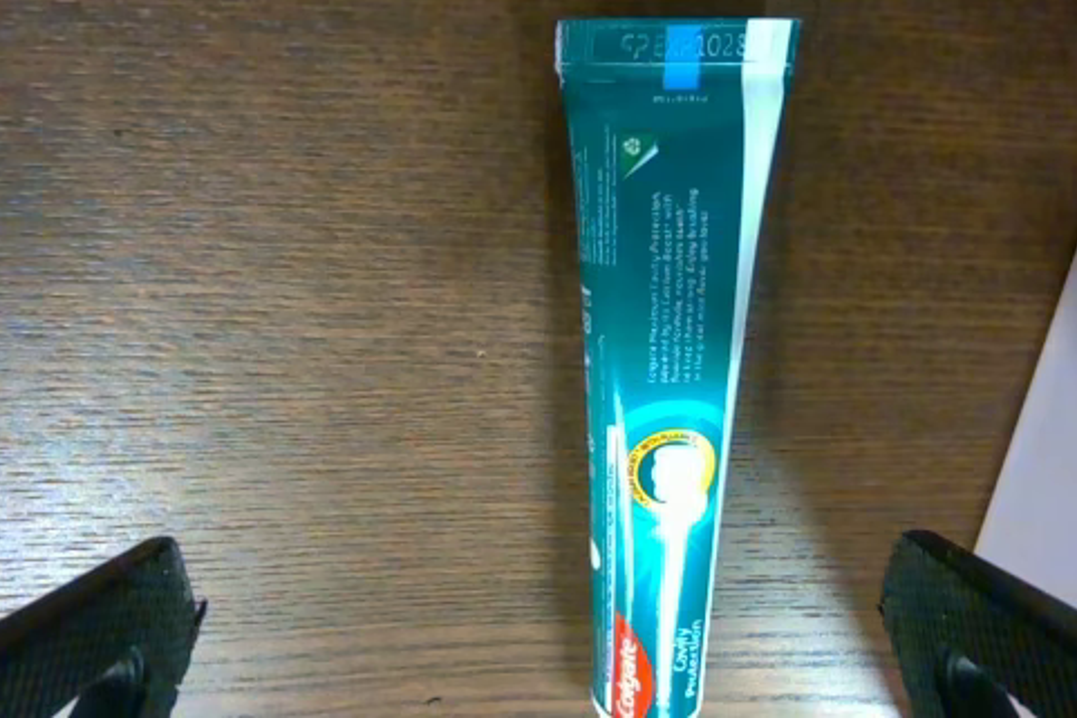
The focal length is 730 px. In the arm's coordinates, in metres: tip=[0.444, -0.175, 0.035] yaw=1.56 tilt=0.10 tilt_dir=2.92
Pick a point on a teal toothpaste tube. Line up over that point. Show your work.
Teal toothpaste tube: at (675, 81)
Going straight down, the gripper lands at: (537, 419)
Gap right in the image ≈ 0.020 m
Gap up in the image ≈ 0.060 m
Image right, in the arm's axes = (cos(yaw), sin(yaw)) = (cos(1.56), sin(1.56)) = (0.011, 1.000)
Image up, in the arm's axes = (-sin(yaw), cos(yaw)) = (-1.000, 0.011)
Move = gap right × image right + gap up × image up = 0.020 × (0.011, 1.000) + 0.060 × (-1.000, 0.011) = (-0.060, 0.021) m
Target = tip + move = (0.444, -0.175) + (-0.060, 0.021) = (0.384, -0.154) m
Distance to move = √((-0.060)² + 0.021²) = 0.064 m
Lined up already (within 0.02 m)? 0.064 ≥ 0.02, so no
